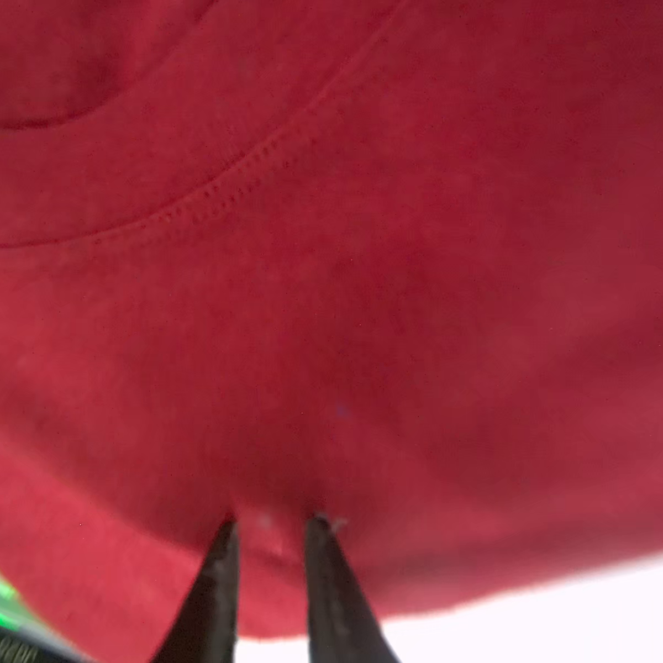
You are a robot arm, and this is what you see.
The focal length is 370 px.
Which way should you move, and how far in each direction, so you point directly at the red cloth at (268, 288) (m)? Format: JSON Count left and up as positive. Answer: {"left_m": 0.002, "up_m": 0.058}
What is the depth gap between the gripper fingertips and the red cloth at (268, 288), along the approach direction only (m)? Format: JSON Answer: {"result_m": 0.016}
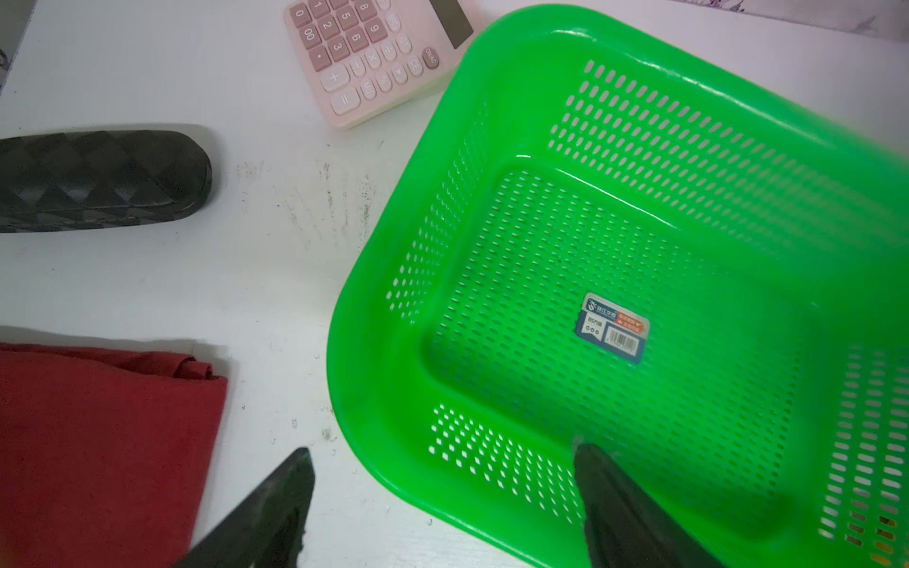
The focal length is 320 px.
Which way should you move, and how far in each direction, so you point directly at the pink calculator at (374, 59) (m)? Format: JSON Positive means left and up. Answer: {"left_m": 0.060, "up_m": 0.121}
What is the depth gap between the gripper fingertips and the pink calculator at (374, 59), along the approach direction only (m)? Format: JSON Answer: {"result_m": 0.243}
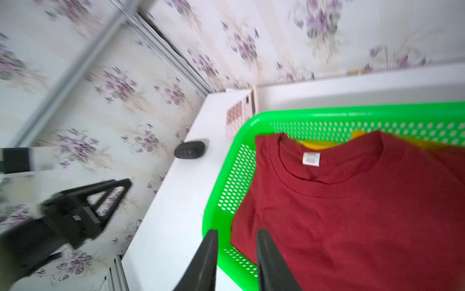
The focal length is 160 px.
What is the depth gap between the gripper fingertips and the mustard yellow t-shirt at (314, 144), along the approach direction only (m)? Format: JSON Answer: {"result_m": 0.206}
